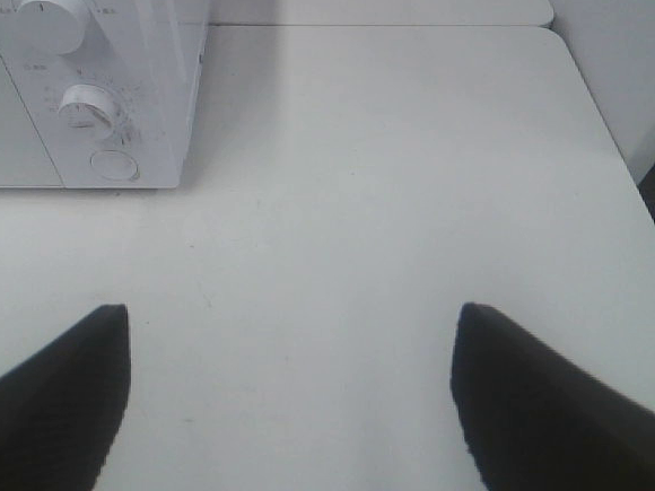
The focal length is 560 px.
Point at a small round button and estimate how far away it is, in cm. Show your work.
Pixel: (111, 164)
Endpoints: (92, 165), (137, 165)
Span in pixels = 137 - 92 = 45 px
Real span: about 3.5 cm
Depth = focal length * real span / span in pixels = 560 * 3.5 / 45 = 43.6 cm
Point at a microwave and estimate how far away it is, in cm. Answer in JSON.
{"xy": [69, 50], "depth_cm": 33.1}
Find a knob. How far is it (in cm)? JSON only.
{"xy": [53, 16], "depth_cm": 31.3}
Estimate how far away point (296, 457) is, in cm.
35.2
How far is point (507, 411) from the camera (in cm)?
9.7
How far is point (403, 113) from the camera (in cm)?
54.2
